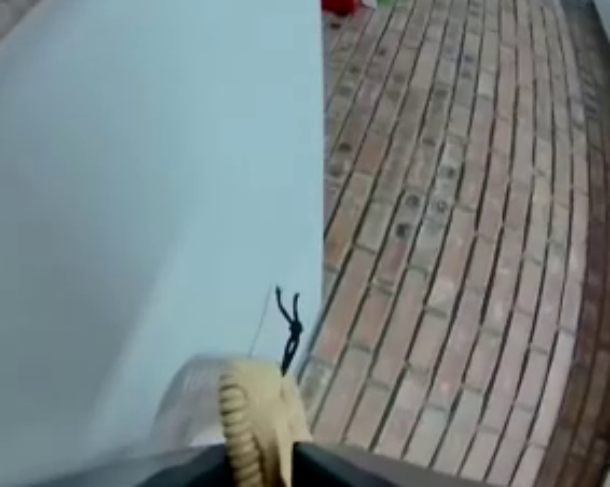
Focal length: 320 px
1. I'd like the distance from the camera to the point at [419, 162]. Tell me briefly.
Close to 72.2 centimetres.
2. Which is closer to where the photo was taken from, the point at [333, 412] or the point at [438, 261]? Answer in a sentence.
It's the point at [333, 412].
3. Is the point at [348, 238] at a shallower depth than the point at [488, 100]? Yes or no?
Yes
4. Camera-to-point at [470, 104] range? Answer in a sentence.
I'd estimate 79.1 centimetres.
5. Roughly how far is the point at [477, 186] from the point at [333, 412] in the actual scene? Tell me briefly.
Just about 56.6 centimetres.
